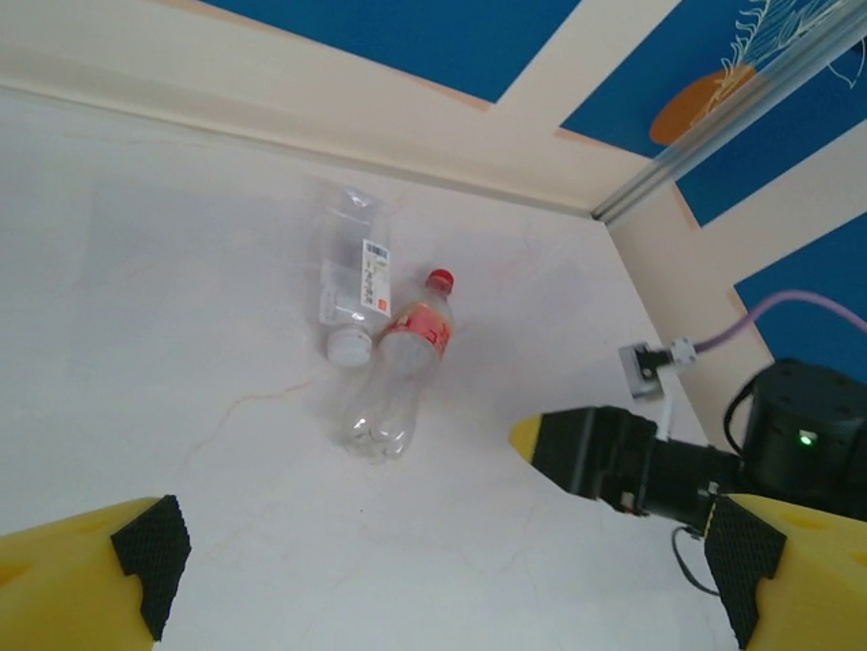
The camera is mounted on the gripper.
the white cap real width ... 1.6 inches
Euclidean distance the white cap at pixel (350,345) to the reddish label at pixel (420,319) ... 3.1 inches
